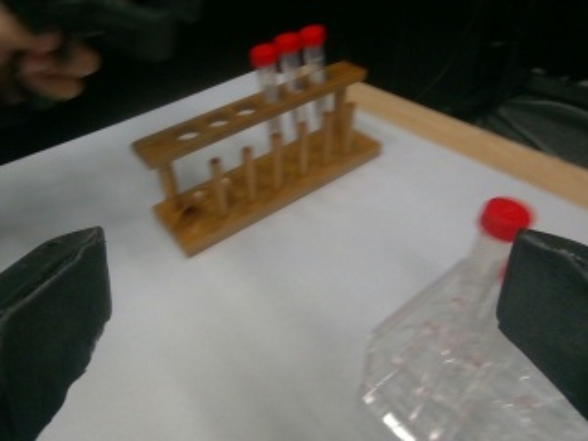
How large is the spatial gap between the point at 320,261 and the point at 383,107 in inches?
12.51

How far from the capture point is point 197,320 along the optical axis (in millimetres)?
290

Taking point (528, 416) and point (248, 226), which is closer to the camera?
point (528, 416)

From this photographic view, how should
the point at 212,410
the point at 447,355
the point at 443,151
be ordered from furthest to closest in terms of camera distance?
the point at 443,151 > the point at 212,410 > the point at 447,355

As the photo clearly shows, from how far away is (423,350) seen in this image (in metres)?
0.199

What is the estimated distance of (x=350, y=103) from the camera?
0.382 meters

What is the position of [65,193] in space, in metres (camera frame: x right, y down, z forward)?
(-0.241, -0.028, 0.400)

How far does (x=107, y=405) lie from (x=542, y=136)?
178.8 cm

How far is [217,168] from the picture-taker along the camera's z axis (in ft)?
1.030

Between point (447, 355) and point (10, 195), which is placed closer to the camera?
point (447, 355)

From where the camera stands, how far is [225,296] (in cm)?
30.6

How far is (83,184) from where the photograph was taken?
412mm

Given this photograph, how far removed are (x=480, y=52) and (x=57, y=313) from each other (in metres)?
1.683

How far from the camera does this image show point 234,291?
1.019 ft

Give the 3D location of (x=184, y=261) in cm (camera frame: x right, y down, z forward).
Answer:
(-9.3, 3.5, 33.2)

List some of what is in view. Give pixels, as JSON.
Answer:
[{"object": "rack", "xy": [260, 157]}]

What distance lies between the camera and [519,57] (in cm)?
149.0

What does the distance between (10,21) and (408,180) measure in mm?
350
